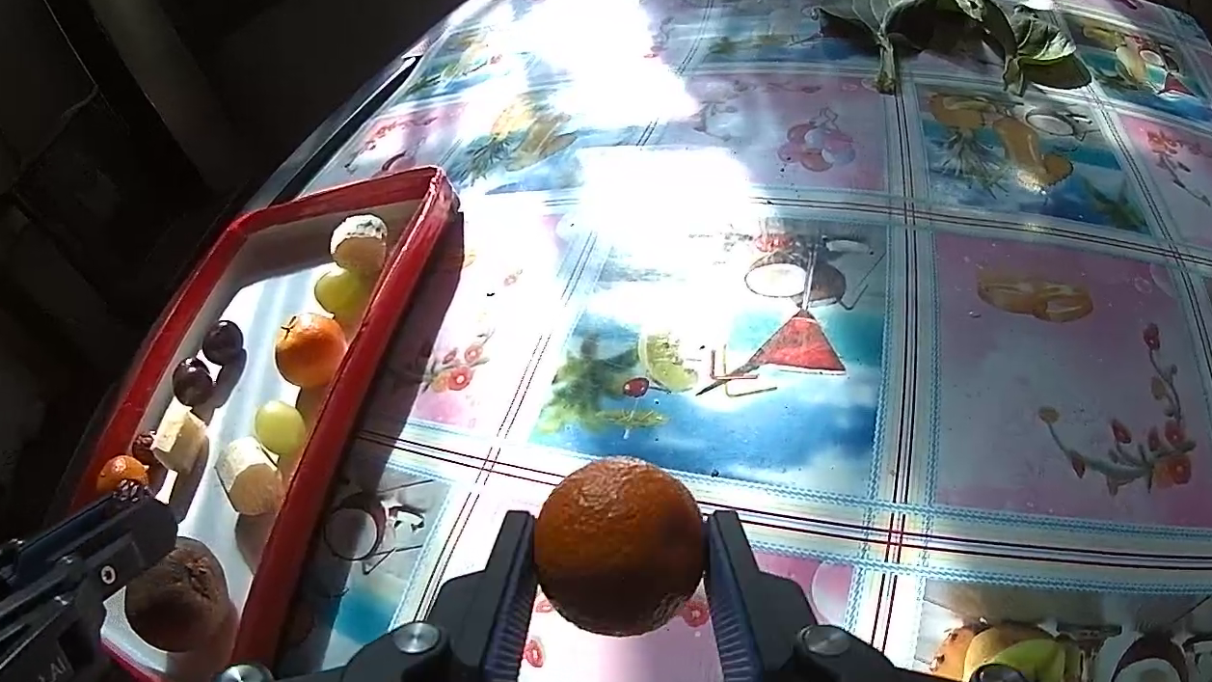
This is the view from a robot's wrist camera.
* **width of the orange at (621, 530):** 0.03 m
* **camera depth of the orange at (621, 530):** 0.10 m
